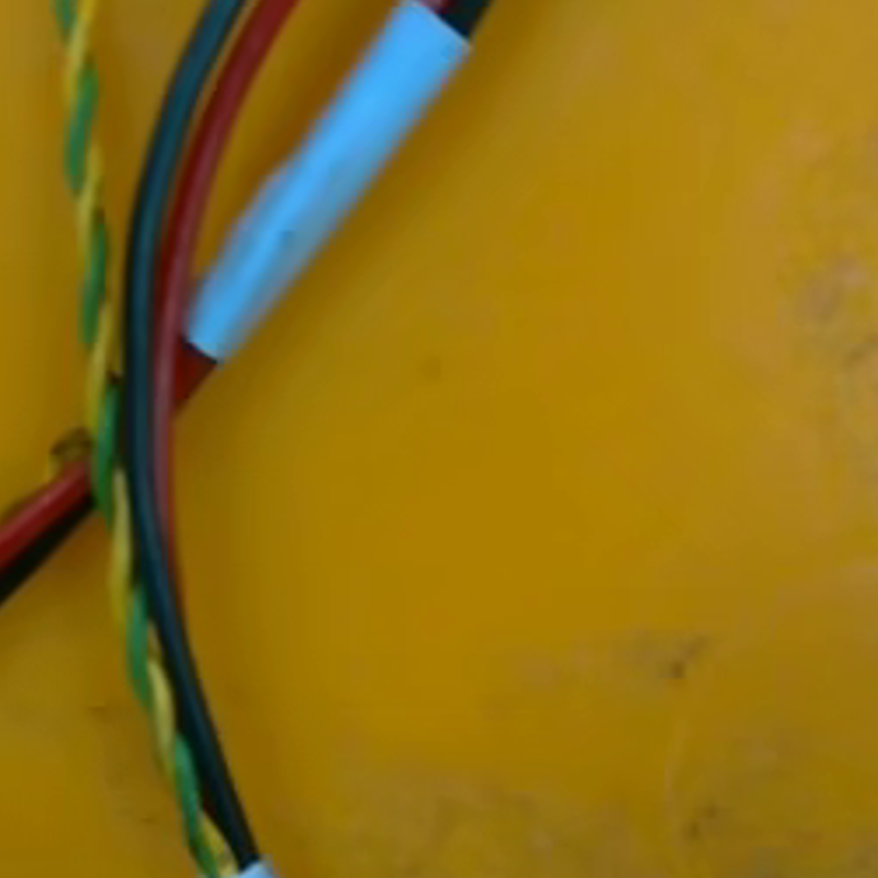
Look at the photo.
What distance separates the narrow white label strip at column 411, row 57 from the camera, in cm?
7.8 cm or so.
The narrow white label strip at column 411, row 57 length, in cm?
It's 2.3 cm long.
